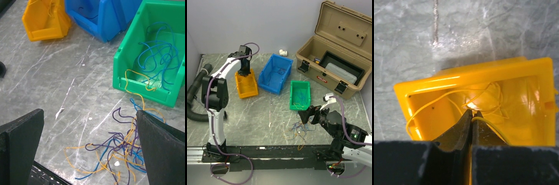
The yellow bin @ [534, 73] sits 11 cm from the camera.
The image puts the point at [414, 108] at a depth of 14 cm.
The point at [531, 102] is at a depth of 19 cm.
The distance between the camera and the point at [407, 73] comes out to 21 cm.
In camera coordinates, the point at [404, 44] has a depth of 20 cm.
